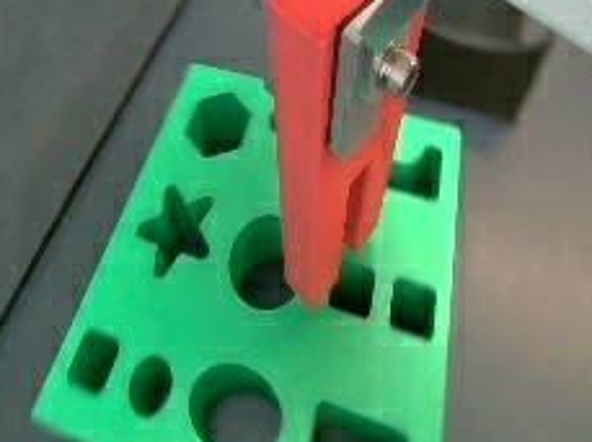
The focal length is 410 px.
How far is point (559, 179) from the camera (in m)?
0.348
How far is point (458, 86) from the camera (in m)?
0.374
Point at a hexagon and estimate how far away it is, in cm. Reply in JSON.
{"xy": [218, 125], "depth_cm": 36.3}
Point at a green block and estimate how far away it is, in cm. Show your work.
Location: (166, 324)
Edges: (103, 261), (447, 345)
Span in pixels = √((447 − 103)² + (345 − 261)²) = 354 px
Physical span ≈ 22.9 cm
Depth = focal length × physical span / span in pixels = 410 × 22.9 / 354 = 26.5 cm
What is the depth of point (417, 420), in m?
0.227
